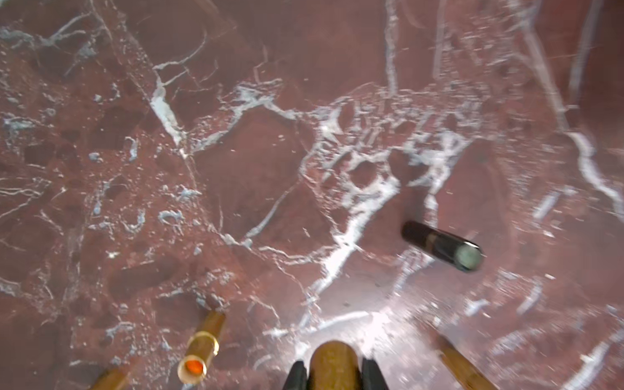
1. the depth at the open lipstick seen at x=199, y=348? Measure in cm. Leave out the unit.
18.2
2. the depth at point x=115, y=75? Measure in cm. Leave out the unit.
21.5
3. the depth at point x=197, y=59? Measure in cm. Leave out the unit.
22.0
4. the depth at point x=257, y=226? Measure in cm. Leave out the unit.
22.9
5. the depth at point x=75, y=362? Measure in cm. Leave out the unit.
22.1
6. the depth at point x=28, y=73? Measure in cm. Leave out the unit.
21.1
